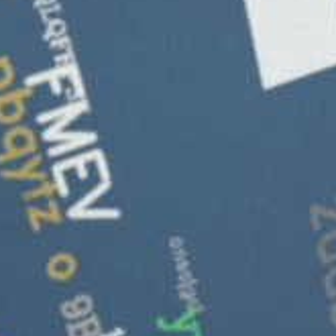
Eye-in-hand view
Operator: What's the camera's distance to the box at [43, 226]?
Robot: about 10.6 centimeters
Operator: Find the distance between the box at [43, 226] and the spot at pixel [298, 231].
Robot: about 3.2 centimeters
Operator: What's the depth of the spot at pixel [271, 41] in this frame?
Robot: about 11.0 centimeters
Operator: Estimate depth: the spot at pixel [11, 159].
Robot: about 10.3 centimeters
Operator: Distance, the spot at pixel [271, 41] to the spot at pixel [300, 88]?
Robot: about 0.7 centimeters
